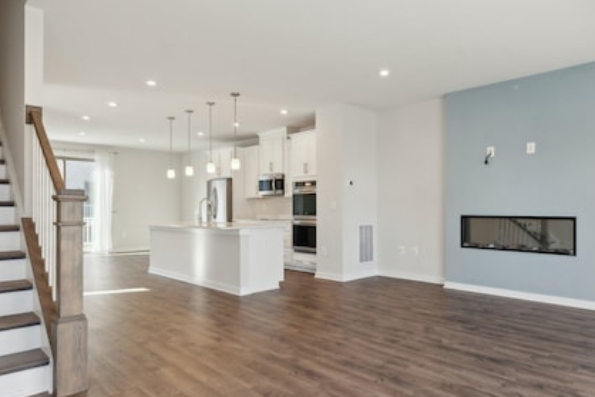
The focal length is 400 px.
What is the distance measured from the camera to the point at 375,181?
677 cm

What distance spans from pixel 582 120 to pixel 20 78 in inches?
218

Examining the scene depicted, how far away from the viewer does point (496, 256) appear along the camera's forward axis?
196 inches

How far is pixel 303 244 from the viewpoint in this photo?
743 cm

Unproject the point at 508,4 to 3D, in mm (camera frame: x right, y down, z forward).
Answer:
(1712, -1560, 3062)

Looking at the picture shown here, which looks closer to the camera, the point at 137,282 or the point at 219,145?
the point at 137,282

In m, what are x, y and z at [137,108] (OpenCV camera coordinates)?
(-2.67, -1.51, 7.23)

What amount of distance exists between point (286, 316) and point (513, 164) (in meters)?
3.42

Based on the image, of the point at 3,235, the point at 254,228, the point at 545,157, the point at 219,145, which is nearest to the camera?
the point at 3,235

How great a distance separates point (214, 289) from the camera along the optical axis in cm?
579

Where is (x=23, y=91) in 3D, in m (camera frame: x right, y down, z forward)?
(-2.08, -0.82, 3.40)

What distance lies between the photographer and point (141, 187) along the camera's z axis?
11.8 meters

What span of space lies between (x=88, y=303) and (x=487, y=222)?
17.0 ft

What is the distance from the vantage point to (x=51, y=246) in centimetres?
298

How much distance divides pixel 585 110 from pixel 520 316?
2.50 metres

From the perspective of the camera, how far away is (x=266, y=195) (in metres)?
8.53

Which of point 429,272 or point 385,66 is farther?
point 429,272

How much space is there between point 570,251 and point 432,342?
2.40 meters

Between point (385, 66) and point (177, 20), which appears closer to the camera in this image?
point (177, 20)

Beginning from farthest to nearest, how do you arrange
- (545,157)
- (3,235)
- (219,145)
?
(219,145), (545,157), (3,235)

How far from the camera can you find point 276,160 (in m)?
8.44

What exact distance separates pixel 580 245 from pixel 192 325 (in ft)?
14.3

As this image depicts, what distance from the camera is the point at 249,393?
249 centimetres
